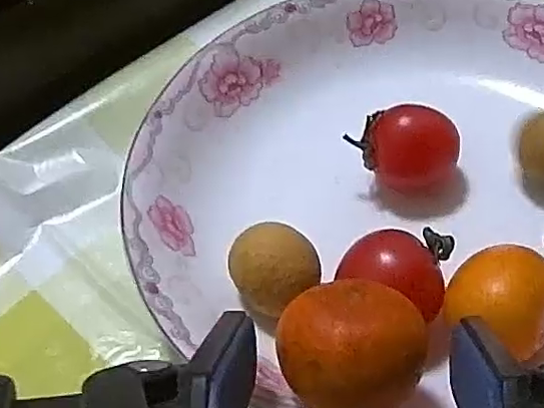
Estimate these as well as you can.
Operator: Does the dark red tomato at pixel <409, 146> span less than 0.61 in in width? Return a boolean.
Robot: False
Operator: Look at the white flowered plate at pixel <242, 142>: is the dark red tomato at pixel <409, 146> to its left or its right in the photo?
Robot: Right
